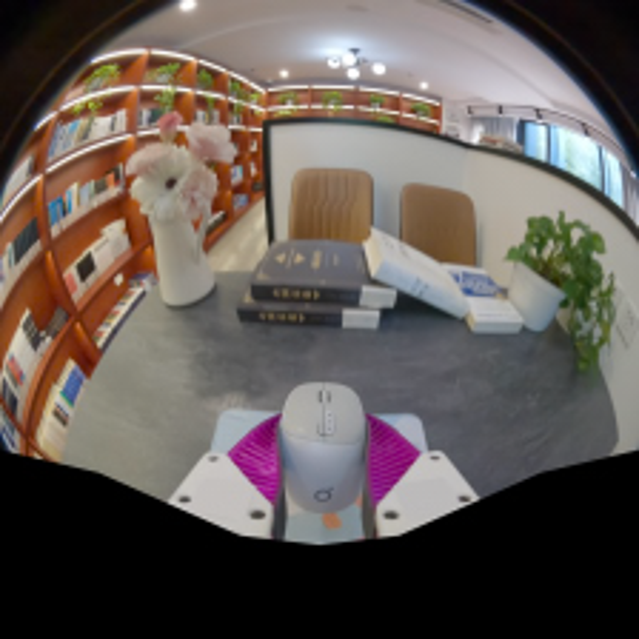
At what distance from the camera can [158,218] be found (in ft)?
1.004

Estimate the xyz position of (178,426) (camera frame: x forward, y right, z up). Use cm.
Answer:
(26.2, -18.3, -13.9)

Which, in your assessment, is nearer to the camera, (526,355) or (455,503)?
(455,503)

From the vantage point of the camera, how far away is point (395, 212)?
1282mm

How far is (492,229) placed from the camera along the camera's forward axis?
0.943m

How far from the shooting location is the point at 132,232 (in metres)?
1.330

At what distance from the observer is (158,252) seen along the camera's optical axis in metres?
0.384

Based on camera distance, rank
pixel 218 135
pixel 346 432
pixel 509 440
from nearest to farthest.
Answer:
pixel 346 432 < pixel 509 440 < pixel 218 135

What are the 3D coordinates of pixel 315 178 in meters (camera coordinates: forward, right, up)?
(1.077, -0.024, 0.682)

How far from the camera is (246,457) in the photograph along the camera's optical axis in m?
0.095

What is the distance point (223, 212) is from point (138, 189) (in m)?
2.932

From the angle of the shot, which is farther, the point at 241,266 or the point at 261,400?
the point at 241,266

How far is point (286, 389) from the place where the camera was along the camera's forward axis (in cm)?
31.7

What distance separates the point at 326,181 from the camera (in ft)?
3.555

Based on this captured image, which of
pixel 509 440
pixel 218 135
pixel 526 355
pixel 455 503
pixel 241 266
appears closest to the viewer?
pixel 455 503

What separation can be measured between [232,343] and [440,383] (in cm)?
32.1

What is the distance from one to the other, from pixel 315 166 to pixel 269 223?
0.430m

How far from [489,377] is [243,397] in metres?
0.369

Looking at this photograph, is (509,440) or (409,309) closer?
(509,440)

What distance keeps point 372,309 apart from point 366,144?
1.130 meters

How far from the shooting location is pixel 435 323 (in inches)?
16.43

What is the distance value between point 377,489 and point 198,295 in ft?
1.553

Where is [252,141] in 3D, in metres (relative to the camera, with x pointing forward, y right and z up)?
(3.168, -1.096, 2.877)
